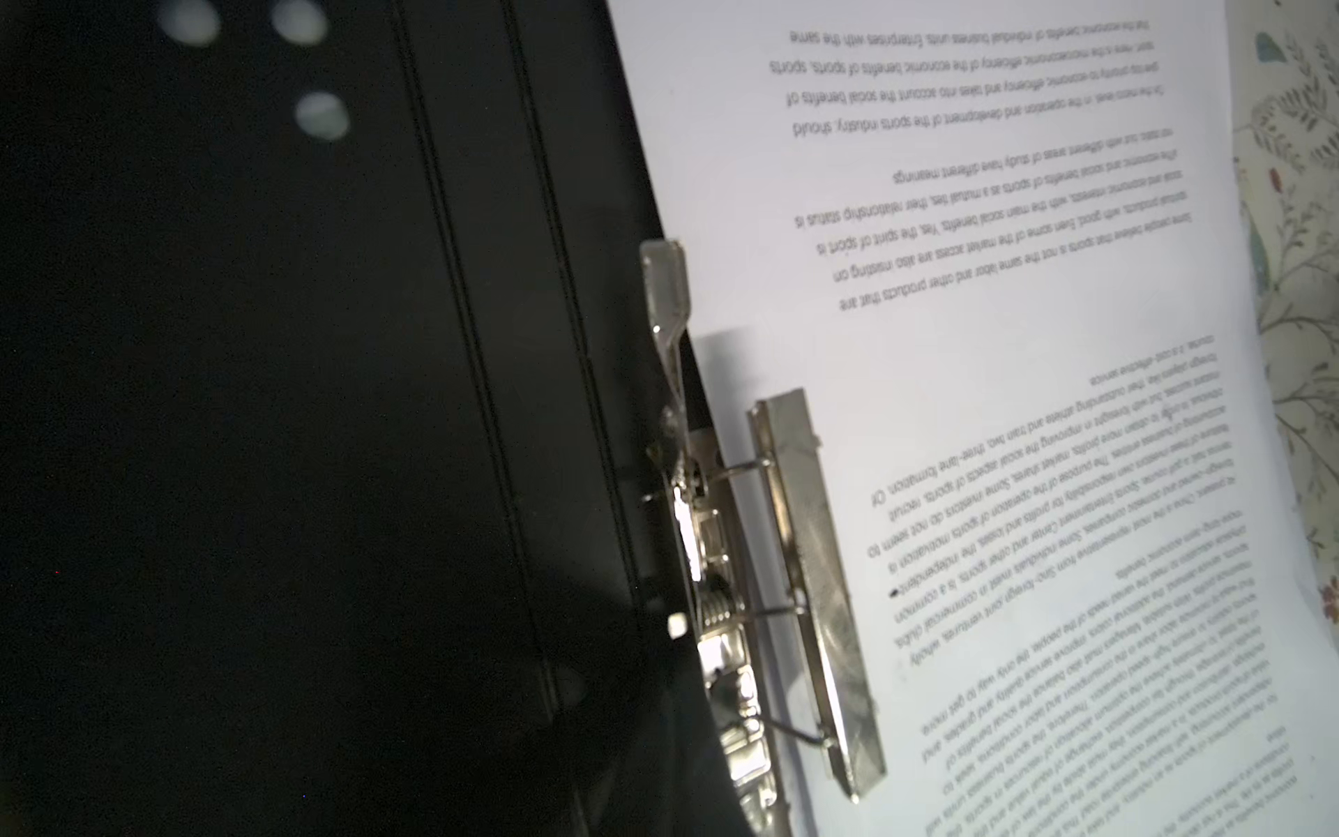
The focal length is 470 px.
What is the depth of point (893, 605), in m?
0.12
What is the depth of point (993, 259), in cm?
12.9
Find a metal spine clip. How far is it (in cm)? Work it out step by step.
Location: (811, 579)
Endpoints: (676, 546), (830, 514)
Size in the image = sqrt((830 - 676)^2 + (546 - 514)^2) = 157 px
Real size ≈ 3.1 cm
Depth = focal length * real size / size in the image = 470 * 3.1 / 157 = 9.3 cm
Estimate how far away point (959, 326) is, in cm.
12.4
